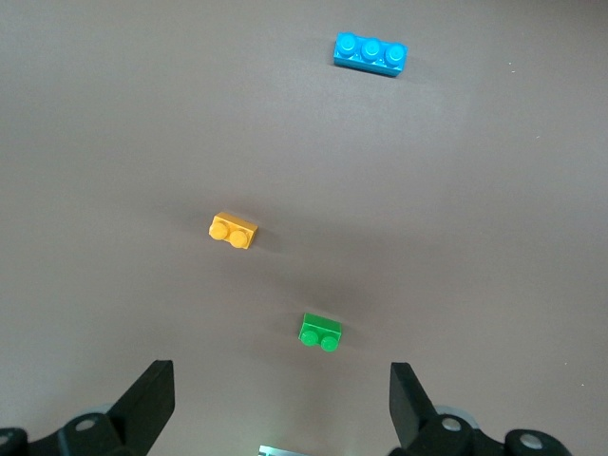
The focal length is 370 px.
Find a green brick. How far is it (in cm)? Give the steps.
Location: (320, 332)
Endpoints: (301, 327), (340, 338)
Span in the image = √((340 - 301)² + (338 - 327)²) = 41 px
Real span ≈ 6.5 cm
Distance = focal length · real span / span in the image = 370 · 6.5 / 41 = 58.7 cm
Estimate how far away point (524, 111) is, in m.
0.53
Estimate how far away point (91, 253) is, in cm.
60.5
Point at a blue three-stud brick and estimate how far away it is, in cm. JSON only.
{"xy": [370, 53], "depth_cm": 47.4}
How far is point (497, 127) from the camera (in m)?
0.54
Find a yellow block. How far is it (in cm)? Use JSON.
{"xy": [234, 231], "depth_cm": 54.0}
